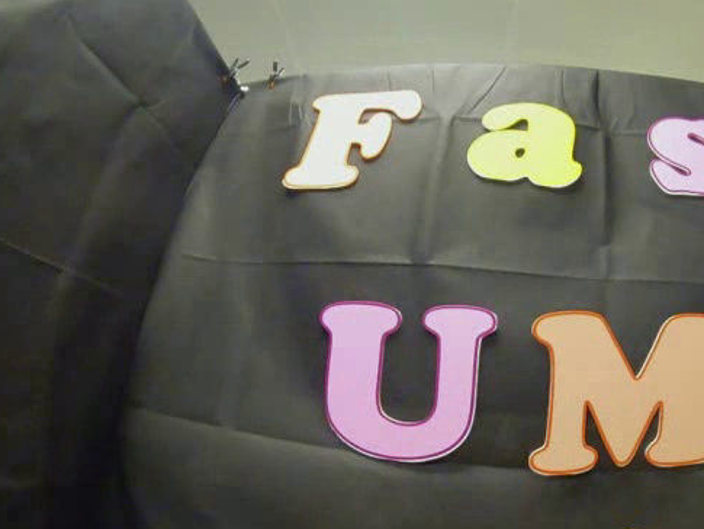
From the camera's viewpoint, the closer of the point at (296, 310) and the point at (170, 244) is the point at (296, 310).
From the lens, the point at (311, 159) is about 1044 mm away.
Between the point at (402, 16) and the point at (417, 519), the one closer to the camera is the point at (417, 519).
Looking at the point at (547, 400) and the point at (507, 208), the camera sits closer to the point at (547, 400).
